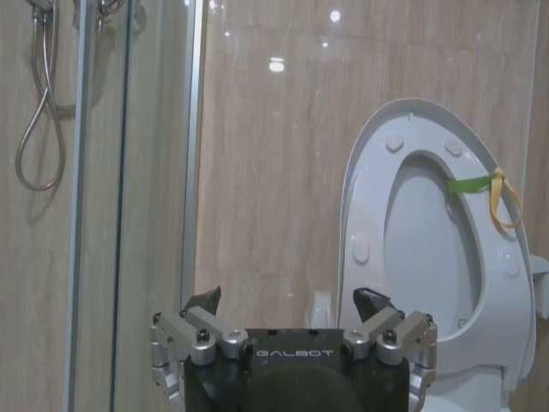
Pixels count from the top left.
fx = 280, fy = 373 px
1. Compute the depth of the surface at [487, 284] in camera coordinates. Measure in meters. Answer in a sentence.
The surface at [487, 284] appears at a camera distance of 0.547 meters.
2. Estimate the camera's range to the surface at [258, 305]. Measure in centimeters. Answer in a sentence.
The distance between the lens and the surface at [258, 305] is 86.7 centimeters.
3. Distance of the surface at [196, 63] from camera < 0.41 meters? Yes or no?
No.
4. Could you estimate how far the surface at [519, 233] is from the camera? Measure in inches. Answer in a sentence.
Looking through the camera, the surface at [519, 233] is about 22.1 inches away.
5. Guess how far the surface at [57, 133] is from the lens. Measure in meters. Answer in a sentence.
Measured from the camera, the surface at [57, 133] is 0.893 meters away.
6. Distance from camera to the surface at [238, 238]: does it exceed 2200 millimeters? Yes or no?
No.
